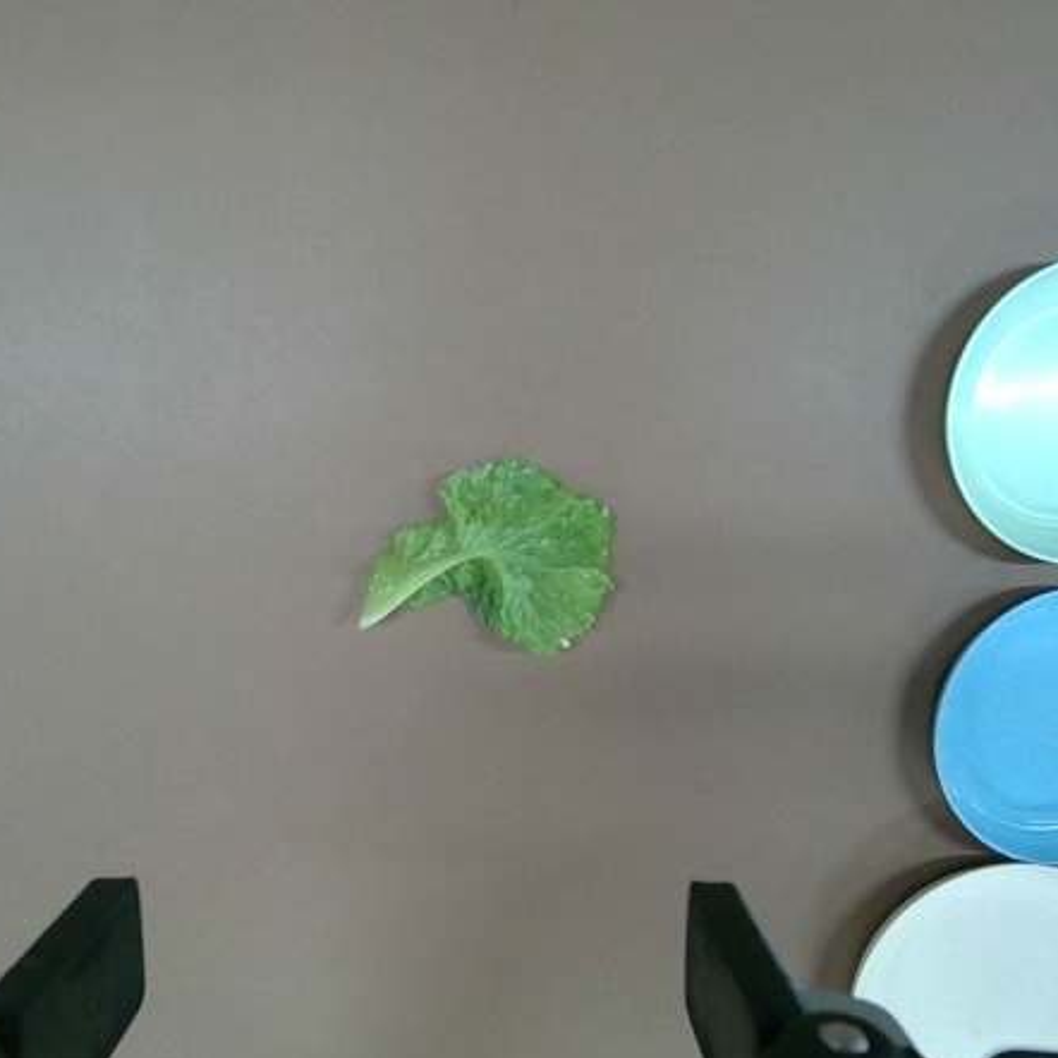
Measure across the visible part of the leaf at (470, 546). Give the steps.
Physical span ≈ 14.0 cm
Opposite edges: (395, 535), (608, 567)
Span in pixels = sqrt((608 - 395)^2 + (567 - 535)^2) = 215 px
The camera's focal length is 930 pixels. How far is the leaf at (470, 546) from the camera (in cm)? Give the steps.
Distance = focal length * physical span / span in pixels = 930 * 14.0 / 215 = 60.6 cm
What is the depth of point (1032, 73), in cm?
58.4
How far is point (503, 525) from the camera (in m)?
0.60
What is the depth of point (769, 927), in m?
0.67
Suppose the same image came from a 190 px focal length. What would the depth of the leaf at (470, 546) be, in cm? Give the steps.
Distance = focal length * physical span / span in pixels = 190 * 14.0 / 215 = 12.4 cm
